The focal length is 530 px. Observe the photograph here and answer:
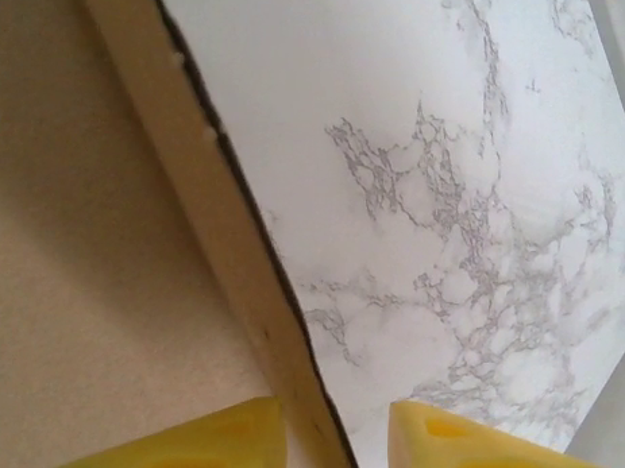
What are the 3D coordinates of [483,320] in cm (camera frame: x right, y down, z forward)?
(12.4, 6.3, 37.5)

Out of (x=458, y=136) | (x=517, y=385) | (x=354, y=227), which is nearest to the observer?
(x=354, y=227)

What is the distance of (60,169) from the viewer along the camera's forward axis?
17.4cm

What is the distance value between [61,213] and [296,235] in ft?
0.33

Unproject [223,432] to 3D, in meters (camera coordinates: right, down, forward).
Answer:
(-0.013, 0.029, 0.077)

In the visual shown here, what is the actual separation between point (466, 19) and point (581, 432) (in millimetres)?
581

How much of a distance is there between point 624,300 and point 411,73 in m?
0.43

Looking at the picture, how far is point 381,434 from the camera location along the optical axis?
34.5 cm

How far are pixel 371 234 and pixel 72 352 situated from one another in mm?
149

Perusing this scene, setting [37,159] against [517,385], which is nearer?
[37,159]

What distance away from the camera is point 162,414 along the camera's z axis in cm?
23.0

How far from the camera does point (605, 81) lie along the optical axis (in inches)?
14.31

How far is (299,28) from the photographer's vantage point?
0.688 ft

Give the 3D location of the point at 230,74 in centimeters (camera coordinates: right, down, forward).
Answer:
(-3.0, -5.8, 19.9)

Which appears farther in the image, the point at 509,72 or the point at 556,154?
the point at 556,154

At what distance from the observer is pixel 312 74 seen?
8.67 inches

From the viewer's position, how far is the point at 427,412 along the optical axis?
0.271ft

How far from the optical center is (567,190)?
384 mm

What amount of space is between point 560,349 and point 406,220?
0.966ft

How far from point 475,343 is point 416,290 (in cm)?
9.9

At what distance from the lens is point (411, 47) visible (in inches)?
9.73

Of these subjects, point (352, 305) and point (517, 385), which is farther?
point (517, 385)

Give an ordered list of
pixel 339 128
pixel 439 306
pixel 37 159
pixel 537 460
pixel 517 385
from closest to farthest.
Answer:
1. pixel 537 460
2. pixel 37 159
3. pixel 339 128
4. pixel 439 306
5. pixel 517 385
